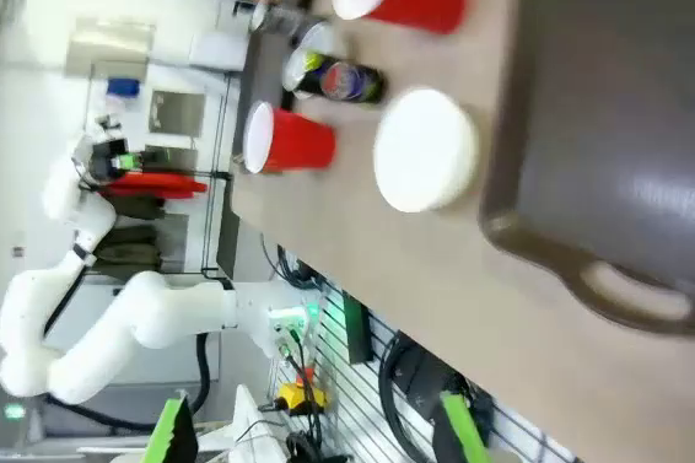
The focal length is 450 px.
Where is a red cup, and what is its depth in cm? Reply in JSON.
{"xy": [281, 140], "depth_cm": 55.7}
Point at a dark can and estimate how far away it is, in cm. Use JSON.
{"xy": [335, 79], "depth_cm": 46.1}
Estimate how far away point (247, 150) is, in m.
0.615
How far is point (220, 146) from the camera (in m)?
3.967
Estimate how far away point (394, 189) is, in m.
0.403
